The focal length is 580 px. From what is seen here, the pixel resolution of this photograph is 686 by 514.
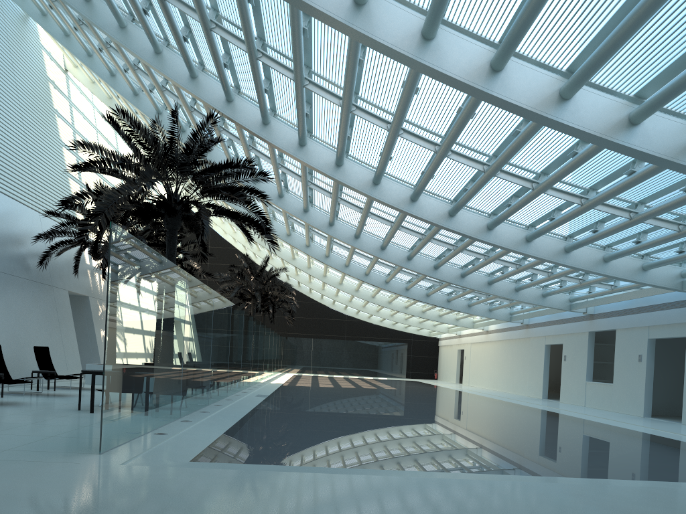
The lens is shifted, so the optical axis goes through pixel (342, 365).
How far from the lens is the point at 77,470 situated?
571 cm

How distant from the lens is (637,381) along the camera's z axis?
17.1m

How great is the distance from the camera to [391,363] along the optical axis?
43350 millimetres

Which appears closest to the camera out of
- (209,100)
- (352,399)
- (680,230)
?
(680,230)

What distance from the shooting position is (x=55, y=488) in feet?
16.3

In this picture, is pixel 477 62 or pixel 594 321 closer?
pixel 477 62

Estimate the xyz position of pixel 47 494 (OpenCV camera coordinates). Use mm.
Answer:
(-2404, 1049, 4759)

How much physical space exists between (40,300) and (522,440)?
1585 centimetres

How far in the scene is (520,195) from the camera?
12071 millimetres

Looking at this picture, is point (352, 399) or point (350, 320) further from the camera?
point (350, 320)

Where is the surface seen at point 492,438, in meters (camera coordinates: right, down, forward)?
(2.66, 1.29, 10.41)

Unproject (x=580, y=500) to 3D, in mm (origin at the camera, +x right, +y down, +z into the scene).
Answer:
(2243, 1280, 5516)

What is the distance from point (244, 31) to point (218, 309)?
623cm

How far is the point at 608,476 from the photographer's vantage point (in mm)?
7165

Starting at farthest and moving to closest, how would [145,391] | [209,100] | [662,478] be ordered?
[209,100] > [145,391] > [662,478]

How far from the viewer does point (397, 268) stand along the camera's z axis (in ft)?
72.2

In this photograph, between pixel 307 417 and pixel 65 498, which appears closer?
pixel 65 498

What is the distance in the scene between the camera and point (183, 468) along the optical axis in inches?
240

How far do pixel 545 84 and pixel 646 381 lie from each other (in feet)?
38.8

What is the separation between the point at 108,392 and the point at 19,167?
15.9 m

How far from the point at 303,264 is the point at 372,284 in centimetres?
709

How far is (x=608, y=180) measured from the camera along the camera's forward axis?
10.2 metres

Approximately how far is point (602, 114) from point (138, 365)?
22.6 feet
